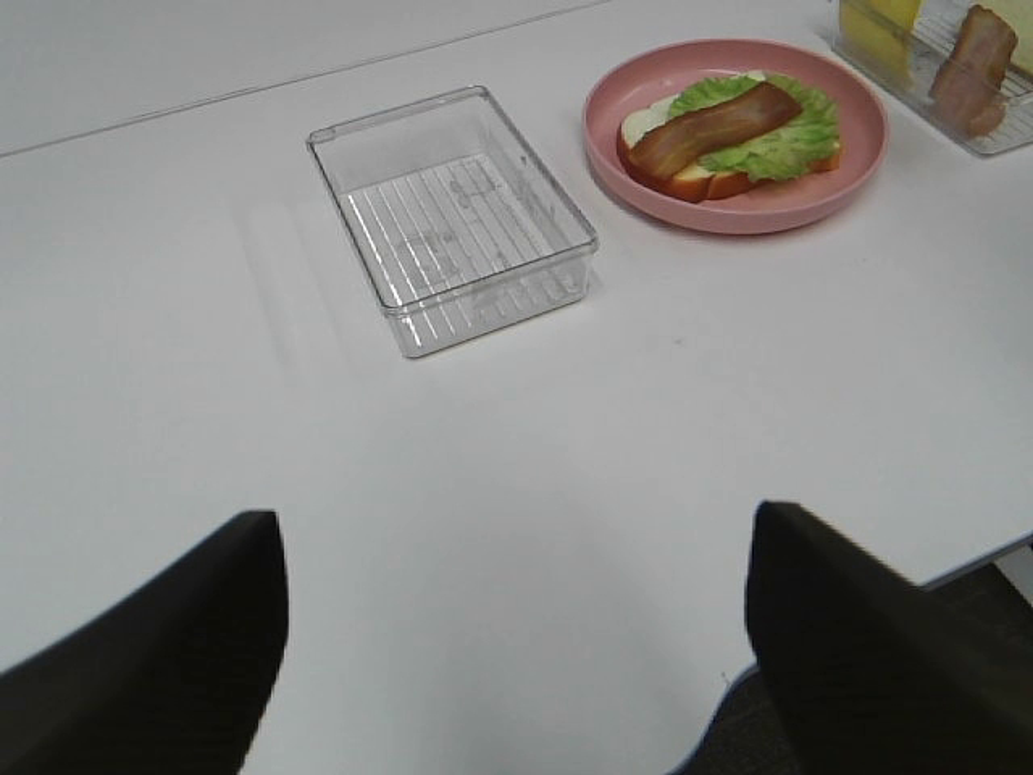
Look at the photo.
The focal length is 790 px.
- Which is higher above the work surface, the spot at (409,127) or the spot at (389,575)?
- The spot at (409,127)
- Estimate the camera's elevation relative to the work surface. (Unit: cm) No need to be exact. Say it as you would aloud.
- Thirty-six centimetres
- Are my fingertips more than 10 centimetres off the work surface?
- Yes
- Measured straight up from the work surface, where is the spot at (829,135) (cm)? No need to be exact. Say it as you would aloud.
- Three centimetres
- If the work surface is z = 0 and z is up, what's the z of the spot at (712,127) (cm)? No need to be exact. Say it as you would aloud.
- Four centimetres
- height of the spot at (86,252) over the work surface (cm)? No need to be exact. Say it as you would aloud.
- Zero centimetres
